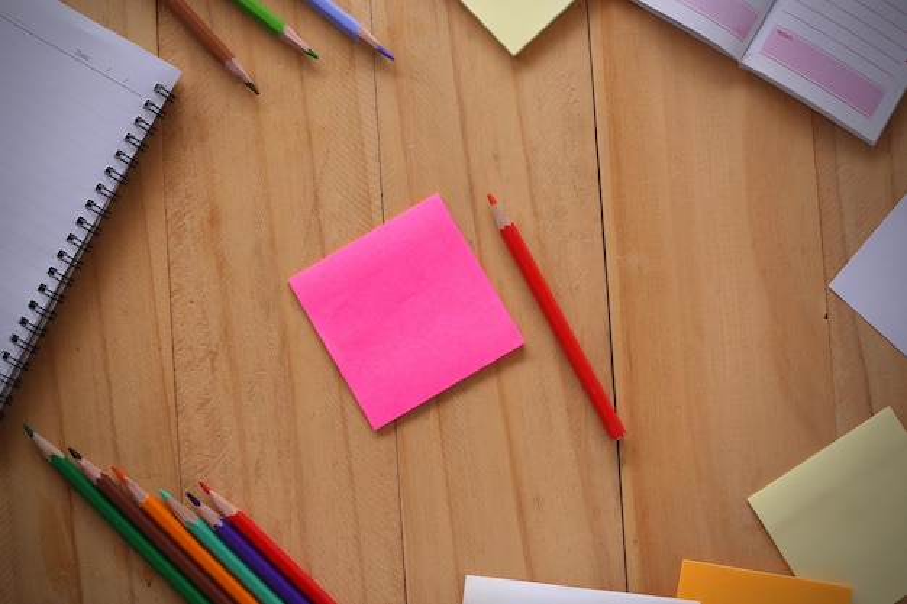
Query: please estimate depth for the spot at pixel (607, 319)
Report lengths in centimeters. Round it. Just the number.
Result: 70
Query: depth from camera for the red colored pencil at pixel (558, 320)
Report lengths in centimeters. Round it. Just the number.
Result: 69
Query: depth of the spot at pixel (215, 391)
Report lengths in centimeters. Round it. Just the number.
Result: 70
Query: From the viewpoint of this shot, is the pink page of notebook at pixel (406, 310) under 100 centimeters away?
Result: yes
